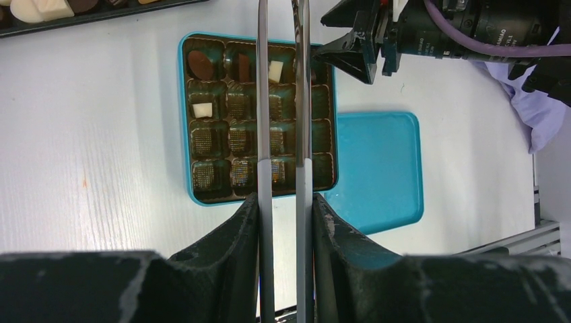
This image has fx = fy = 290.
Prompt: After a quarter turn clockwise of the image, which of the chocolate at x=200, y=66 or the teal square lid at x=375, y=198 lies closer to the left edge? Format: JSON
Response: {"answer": "the teal square lid"}

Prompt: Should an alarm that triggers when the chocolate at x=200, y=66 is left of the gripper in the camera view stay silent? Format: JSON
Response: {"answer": "no"}

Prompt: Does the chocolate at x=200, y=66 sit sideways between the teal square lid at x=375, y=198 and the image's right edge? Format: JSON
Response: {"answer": "no"}

